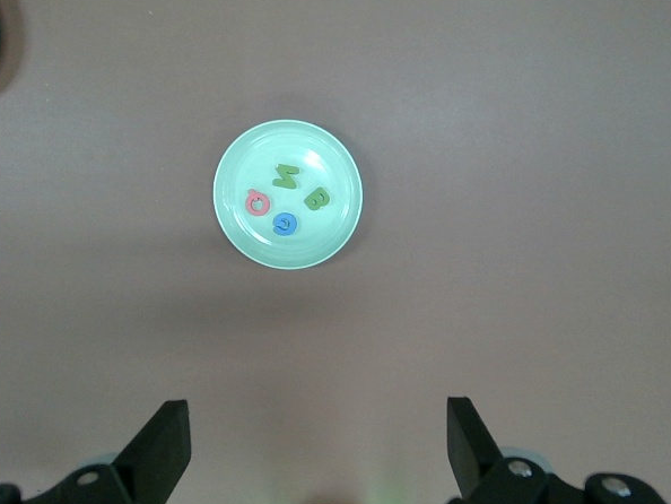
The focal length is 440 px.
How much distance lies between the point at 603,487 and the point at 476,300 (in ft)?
1.80

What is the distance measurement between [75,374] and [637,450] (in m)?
0.87

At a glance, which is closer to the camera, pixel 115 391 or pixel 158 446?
pixel 158 446

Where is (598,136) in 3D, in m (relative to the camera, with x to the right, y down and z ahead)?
(0.354, -0.156, 0.574)

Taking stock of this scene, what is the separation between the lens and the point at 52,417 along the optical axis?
68.8cm

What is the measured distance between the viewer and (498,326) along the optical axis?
0.63 m

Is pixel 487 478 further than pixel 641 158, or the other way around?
pixel 641 158

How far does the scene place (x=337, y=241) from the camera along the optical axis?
598 mm

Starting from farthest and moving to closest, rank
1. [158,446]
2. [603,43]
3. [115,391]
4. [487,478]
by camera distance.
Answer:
[115,391] > [603,43] > [158,446] > [487,478]

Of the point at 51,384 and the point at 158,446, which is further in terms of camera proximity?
the point at 51,384

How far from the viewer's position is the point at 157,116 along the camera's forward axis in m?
0.59

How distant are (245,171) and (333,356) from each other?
0.29 meters

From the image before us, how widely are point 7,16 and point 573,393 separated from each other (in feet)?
3.11

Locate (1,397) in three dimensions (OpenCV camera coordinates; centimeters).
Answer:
(-51.5, 22.4, 68.5)

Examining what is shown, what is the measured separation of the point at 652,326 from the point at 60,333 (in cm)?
87.4

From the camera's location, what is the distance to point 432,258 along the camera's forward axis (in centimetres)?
61.5

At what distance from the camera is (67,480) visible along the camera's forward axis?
0.350 feet

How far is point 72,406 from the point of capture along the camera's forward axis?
26.89 inches

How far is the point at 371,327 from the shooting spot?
25.13 inches

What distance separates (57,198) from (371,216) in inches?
17.43

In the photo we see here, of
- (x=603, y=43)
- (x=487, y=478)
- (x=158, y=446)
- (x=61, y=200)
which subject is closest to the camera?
(x=487, y=478)

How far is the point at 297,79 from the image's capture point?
0.58 m

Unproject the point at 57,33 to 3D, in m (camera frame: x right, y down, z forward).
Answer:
(-0.367, -0.289, 0.578)
